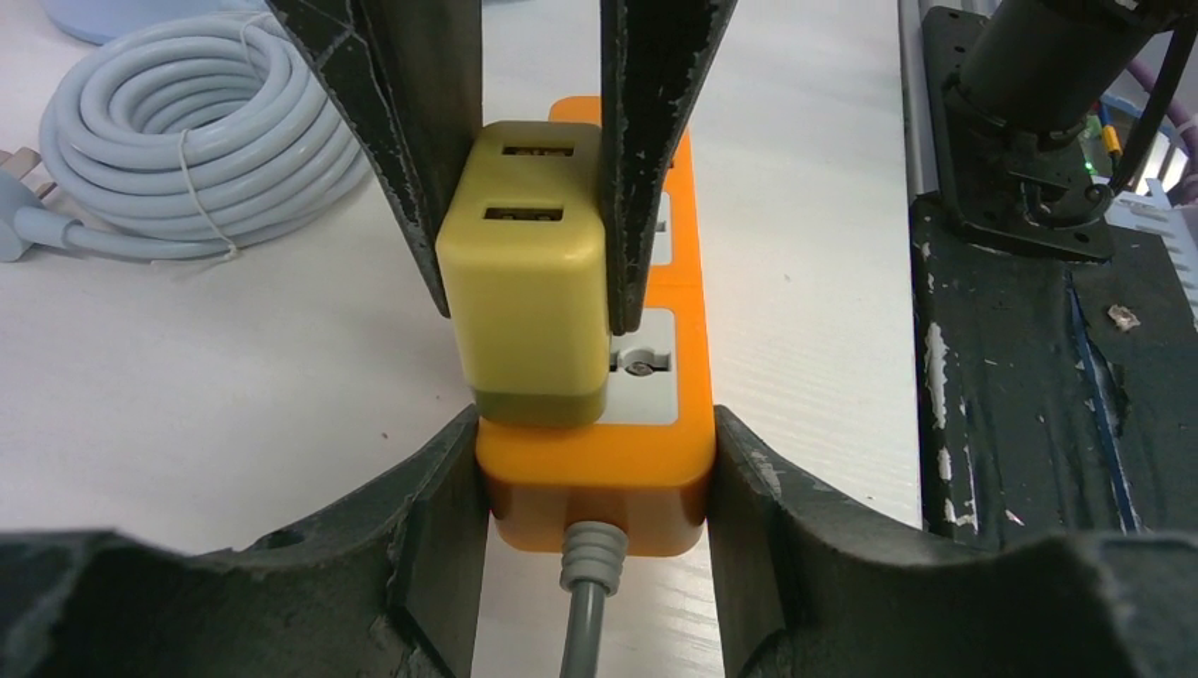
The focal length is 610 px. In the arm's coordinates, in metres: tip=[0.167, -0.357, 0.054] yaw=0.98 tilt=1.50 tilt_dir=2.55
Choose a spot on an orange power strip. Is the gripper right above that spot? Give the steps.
Orange power strip: at (594, 480)
Spot straight below the gripper: (601, 417)
Error right in the image ≈ -0.003 m
Error up in the image ≈ -0.026 m
Image right, in the arm's axes = (cos(yaw), sin(yaw)) = (cos(0.98), sin(0.98)) = (0.557, 0.830)
Image up, in the arm's axes = (-sin(yaw), cos(yaw)) = (-0.830, 0.557)
Move = error right · image right + error up · image up = -0.003 · (0.557, 0.830) + (-0.026) · (-0.830, 0.557) = (0.020, -0.017) m
New position = tip + move = (0.167, -0.357) + (0.020, -0.017) = (0.187, -0.374) m
Distance to move = √(0.020² + (-0.017)²) = 0.026 m
Lined up (within 0.02 m)? 0.026 ≥ 0.02, so no
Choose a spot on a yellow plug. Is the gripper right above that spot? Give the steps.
Yellow plug: at (530, 305)
Spot straight below the gripper: (601, 417)
Error right in the image ≈ -0.014 m
Error up in the image ≈ -0.012 m (measured in the arm's xy plane; from this camera angle, the point appears above the landing spot)
Image right, in the arm's axes = (cos(yaw), sin(yaw)) = (cos(0.98), sin(0.98)) = (0.557, 0.830)
Image up, in the arm's axes = (-sin(yaw), cos(yaw)) = (-0.830, 0.557)
Move = error right · image right + error up · image up = -0.014 · (0.557, 0.830) + (-0.012) · (-0.830, 0.557) = (0.002, -0.018) m
New position = tip + move = (0.167, -0.357) + (0.002, -0.018) = (0.169, -0.375) m
Distance to move = √(0.002² + (-0.018)²) = 0.018 m
Lined up (within 0.02 m)? 0.018 < 0.02, so yes
